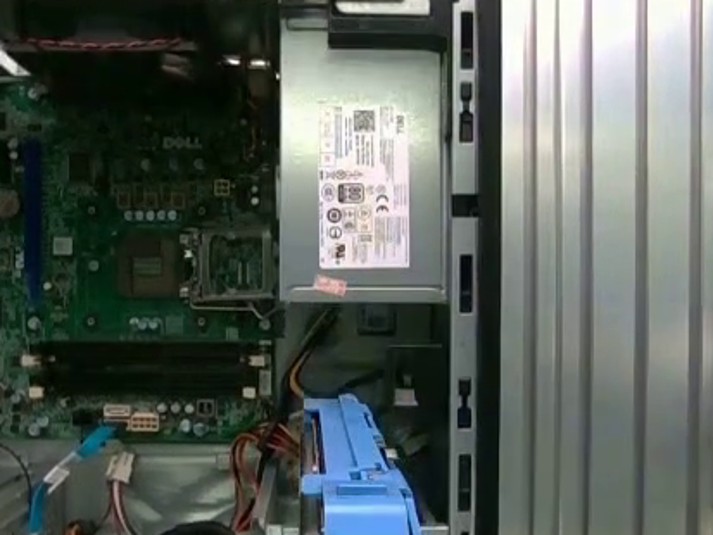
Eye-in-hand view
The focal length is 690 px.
Query: Please estimate how far the surface at <472, 358> lies from the surface at <404, 316>. Report lengths in centimeters.
Result: 16.2 cm
Query: What's the depth of the surface at <228, 447> in this frame in centimeters?
Result: 46.2 cm
Query: Depth-wise, which is further back, the surface at <584, 411> or the surface at <472, 358>?
Result: The surface at <584, 411>
Query: How far is the surface at <19, 318> from where the picture was taken in centimeters?
Result: 44.7 cm
Query: Kindly provide the distance between the surface at <137, 309> and the surface at <19, 318>. Report lengths in centimeters.
Result: 8.0 cm
Query: Along the viewing direction, how far away is the surface at <137, 309> in centimeters?
Result: 45.3 cm
Query: Any idea how far the surface at <636, 71> is from the surface at <584, 411> in centimeters?
Result: 24.5 cm
